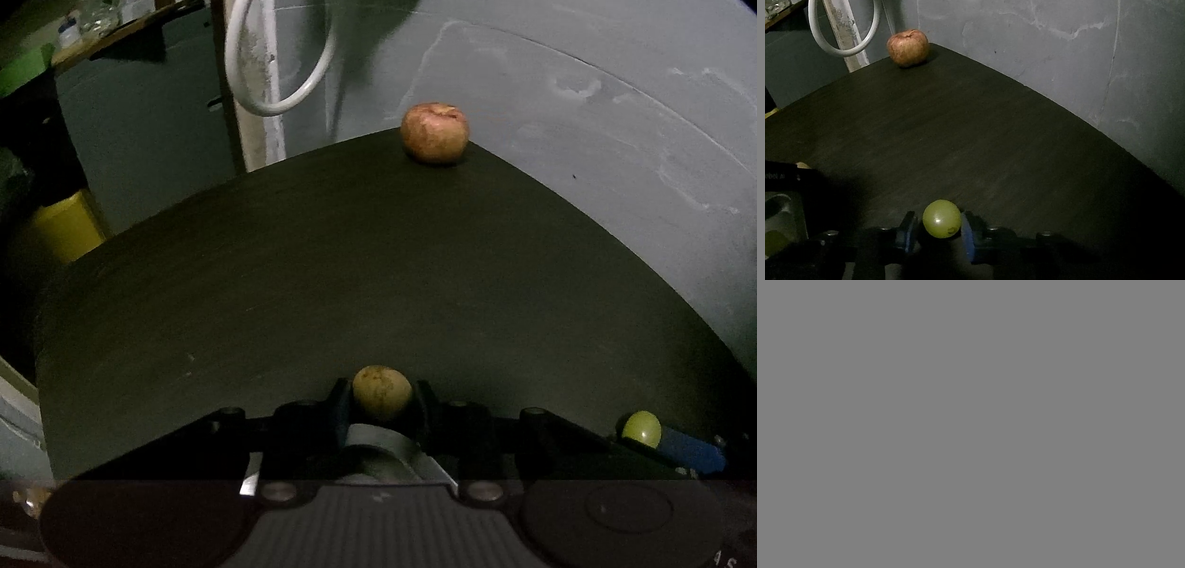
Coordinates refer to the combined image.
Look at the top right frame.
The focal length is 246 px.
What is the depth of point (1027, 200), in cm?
17.8
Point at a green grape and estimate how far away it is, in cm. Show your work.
Pixel: (941, 219)
Endpoints: (940, 199), (943, 238)
Size in pixels = √((943 - 940)² + (238 - 199)²) = 39 px
True size ≈ 2.6 cm
Distance from the camera = focal length × true size / size in pixels = 246 × 2.6 / 39 = 16.4 cm
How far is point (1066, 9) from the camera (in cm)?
17.9
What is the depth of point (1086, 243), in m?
0.143
